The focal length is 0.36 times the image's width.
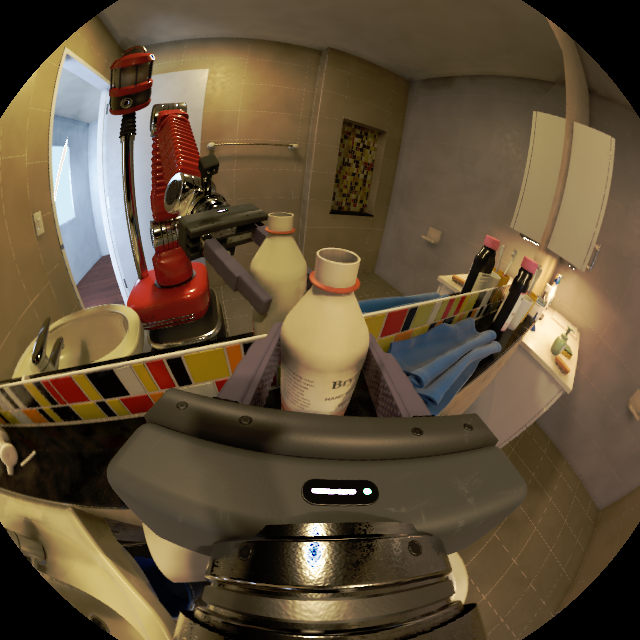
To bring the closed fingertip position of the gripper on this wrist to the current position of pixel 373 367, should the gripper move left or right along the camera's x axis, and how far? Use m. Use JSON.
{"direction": "right", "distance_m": 0.034}

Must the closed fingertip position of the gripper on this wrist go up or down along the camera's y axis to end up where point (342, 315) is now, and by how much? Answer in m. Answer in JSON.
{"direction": "up", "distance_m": 0.021}

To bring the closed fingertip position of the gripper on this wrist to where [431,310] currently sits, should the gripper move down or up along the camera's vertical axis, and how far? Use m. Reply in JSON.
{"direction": "up", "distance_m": 0.034}

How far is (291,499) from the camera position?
0.134 feet

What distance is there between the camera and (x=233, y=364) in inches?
9.13

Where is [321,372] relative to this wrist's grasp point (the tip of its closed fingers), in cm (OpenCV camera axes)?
(-0.1, 1.7, -5.9)

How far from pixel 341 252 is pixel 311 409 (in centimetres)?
12.4

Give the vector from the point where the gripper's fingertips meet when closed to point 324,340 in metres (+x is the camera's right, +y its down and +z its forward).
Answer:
(0.001, -0.005, -0.066)

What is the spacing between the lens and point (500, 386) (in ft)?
2.615

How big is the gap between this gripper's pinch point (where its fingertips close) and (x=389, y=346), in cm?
18.4

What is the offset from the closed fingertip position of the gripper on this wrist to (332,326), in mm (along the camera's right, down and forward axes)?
(5, -14, -67)

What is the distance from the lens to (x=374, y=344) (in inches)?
6.90

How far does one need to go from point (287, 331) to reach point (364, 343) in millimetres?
54

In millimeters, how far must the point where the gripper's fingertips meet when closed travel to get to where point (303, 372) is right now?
59

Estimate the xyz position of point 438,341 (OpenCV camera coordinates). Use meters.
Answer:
(0.225, 0.041, 0.393)

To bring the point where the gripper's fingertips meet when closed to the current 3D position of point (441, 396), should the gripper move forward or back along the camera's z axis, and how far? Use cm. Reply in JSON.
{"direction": "forward", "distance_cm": 5.9}

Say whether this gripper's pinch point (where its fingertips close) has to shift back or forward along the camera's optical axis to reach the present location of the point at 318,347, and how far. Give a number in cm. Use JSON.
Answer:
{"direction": "back", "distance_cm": 6.5}

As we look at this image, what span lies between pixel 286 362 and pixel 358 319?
2.36 inches

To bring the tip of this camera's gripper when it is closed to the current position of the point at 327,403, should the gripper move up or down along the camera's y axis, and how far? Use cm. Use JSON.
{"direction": "down", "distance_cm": 4.8}

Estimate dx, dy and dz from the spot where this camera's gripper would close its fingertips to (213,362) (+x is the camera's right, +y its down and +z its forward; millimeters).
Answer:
(-114, 27, 11)
